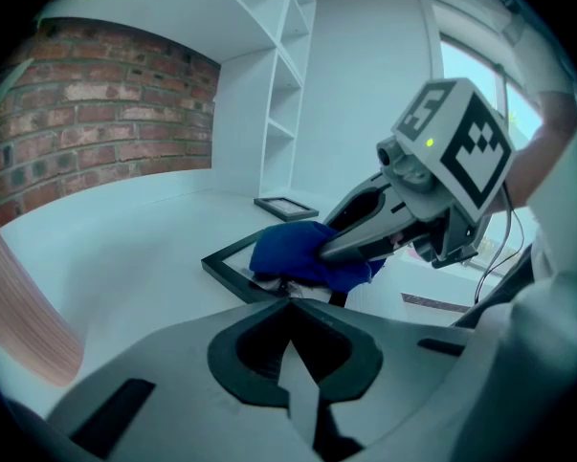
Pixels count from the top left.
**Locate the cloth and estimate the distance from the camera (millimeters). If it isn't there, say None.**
<289, 253>, 139 mm

